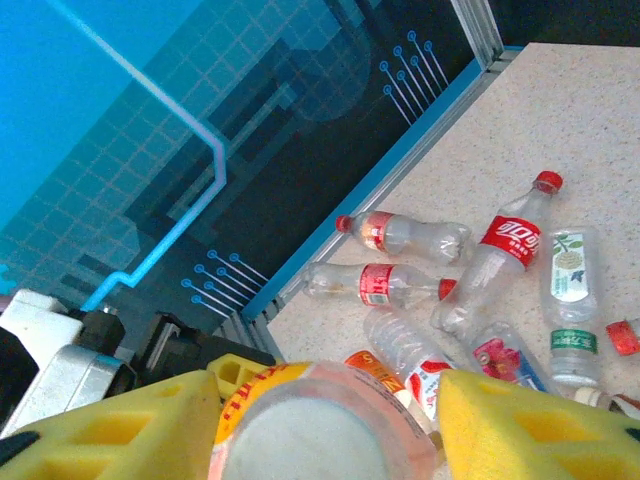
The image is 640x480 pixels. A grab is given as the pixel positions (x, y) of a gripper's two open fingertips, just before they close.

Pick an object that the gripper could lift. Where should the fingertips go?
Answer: [[385, 261], [407, 212]]

